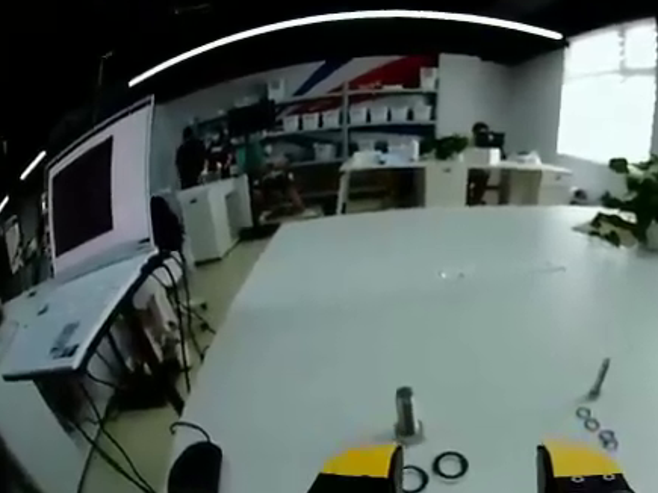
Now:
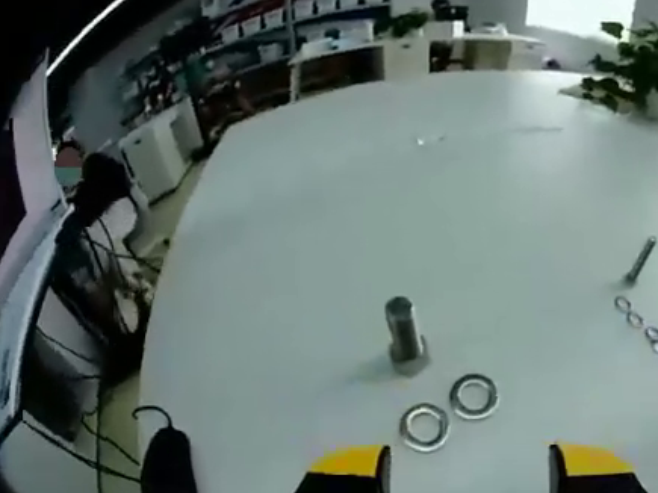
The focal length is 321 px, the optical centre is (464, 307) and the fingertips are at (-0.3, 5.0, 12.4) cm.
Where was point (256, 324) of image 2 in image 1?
[292, 392]
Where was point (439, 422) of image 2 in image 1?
[421, 480]
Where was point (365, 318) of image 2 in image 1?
[379, 402]
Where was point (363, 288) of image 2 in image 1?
[381, 381]
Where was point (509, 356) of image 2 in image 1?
[482, 442]
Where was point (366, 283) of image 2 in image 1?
[384, 378]
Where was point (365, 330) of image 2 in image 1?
[378, 410]
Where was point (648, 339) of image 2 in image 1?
[601, 440]
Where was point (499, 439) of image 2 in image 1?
out of view
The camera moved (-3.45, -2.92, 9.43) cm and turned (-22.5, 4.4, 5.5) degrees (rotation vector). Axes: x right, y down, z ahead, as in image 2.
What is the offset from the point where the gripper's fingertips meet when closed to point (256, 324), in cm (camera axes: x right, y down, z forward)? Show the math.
Match in image 1: (292, 392)
Lens distortion: too large to triangulate
Estimated depth ≈ 26.1 cm
Right of the camera ≈ -20.0 cm
Down from the camera ≈ 1.6 cm
Offset = (right, down, depth) - fingertips = (-20.0, 1.6, 26.1) - (-0.3, 5.0, 12.4) = (-19.7, -3.4, 13.7) cm
Would the fingertips close on that exact spot? no
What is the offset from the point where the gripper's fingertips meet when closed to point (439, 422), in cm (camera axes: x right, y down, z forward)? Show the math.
Match in image 1: (421, 480)
Lens distortion: too large to triangulate
Estimated depth ≈ 21.8 cm
Right of the camera ≈ -1.8 cm
Down from the camera ≈ 8.2 cm
Offset = (right, down, depth) - fingertips = (-1.8, 8.2, 21.8) - (-0.3, 5.0, 12.4) = (-1.5, 3.2, 9.4) cm
Would the fingertips close on that exact spot? no
